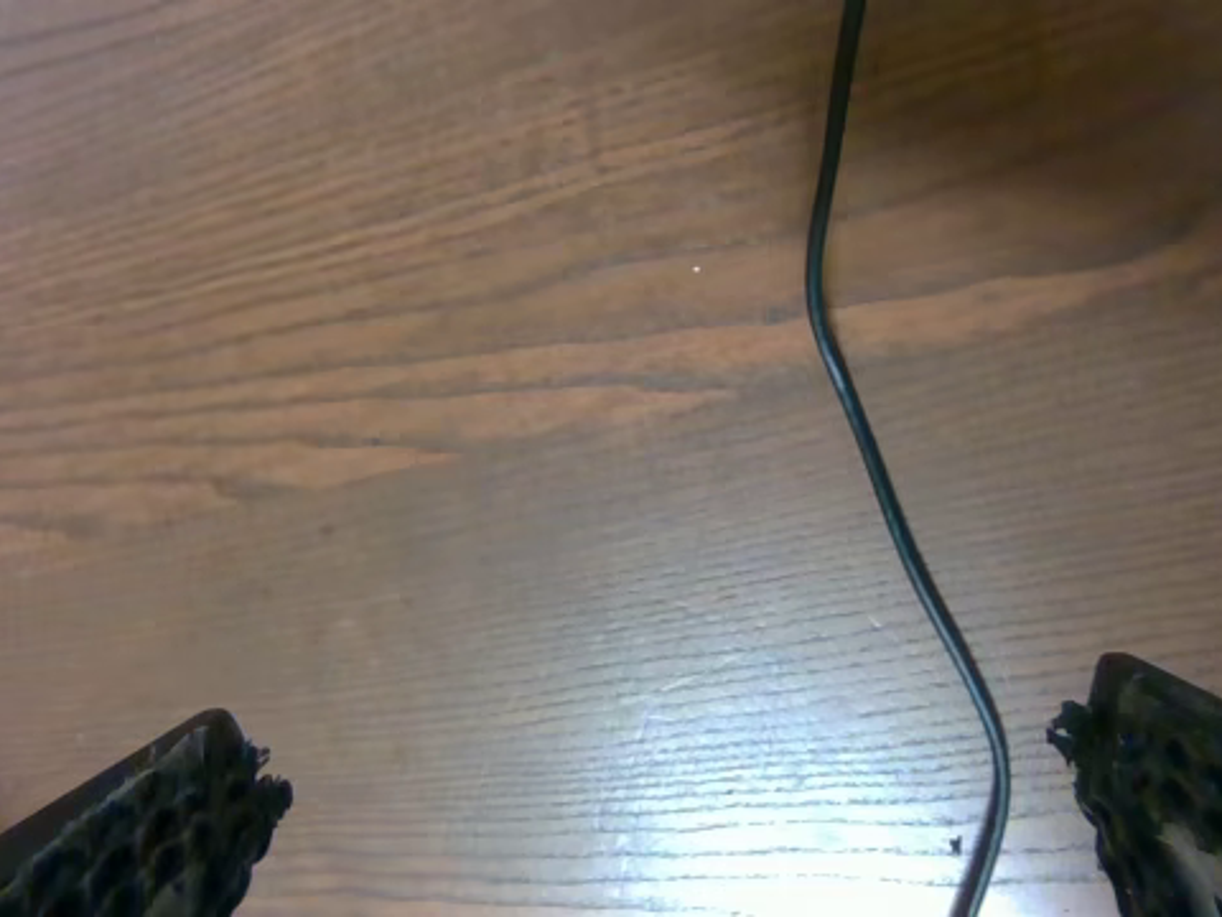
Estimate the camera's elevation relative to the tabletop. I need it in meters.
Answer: 0.269 meters
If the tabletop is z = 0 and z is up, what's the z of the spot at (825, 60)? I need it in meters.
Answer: 0.000 meters
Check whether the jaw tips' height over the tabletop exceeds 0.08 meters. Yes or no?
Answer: yes
